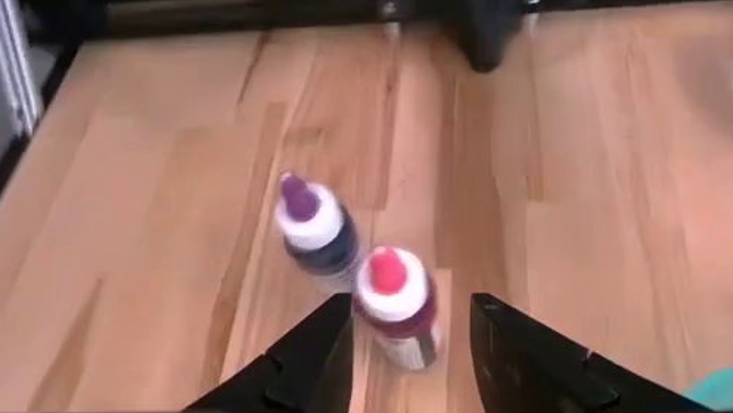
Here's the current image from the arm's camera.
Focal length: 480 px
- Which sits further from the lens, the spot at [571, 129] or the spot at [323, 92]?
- The spot at [323, 92].
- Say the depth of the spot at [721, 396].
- About 22.8 centimetres.
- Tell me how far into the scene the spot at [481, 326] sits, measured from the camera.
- About 9.2 centimetres.
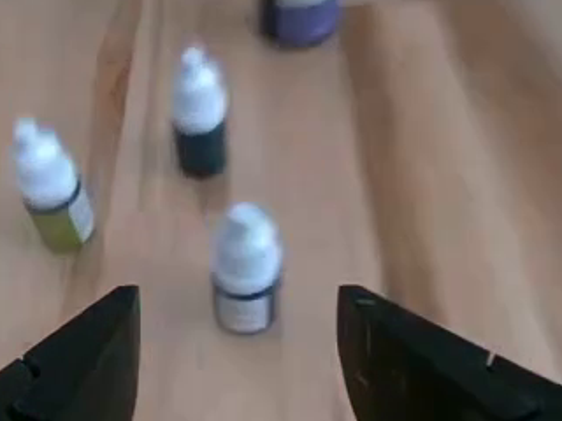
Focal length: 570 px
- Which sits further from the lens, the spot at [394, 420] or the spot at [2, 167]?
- The spot at [2, 167].
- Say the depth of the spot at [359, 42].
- About 24.8 centimetres.
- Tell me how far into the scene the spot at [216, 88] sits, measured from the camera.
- About 17.7 centimetres.
